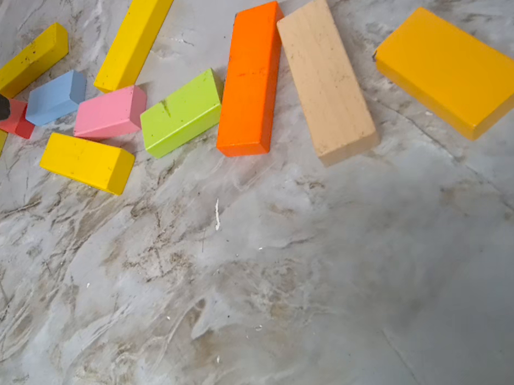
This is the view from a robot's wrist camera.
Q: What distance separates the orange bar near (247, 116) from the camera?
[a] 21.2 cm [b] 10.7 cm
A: a
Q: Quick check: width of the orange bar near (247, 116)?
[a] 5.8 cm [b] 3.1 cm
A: b
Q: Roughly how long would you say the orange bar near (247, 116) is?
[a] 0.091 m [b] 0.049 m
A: a
